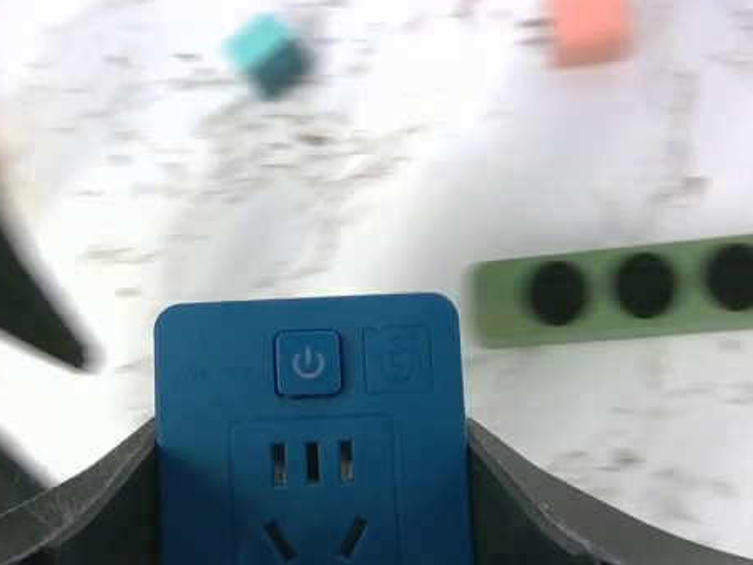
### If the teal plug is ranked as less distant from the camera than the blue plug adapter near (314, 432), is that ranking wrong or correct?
wrong

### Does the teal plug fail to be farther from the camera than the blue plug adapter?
no

